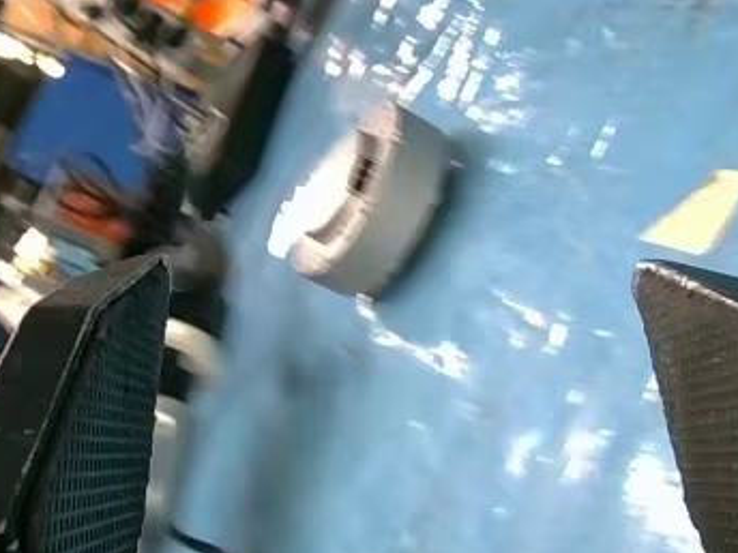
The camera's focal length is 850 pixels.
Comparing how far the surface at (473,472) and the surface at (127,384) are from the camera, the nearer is the surface at (127,384).
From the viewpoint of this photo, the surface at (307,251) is 39.4 cm away.
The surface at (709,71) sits 25.3 cm from the camera.
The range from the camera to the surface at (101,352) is 7.8 cm.
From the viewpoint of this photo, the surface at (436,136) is 38.3 cm away.
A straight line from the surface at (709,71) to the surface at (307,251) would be 19.7 cm long.
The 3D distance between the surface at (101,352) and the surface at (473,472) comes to 20.2 cm.
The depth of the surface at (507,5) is 41.5 cm.
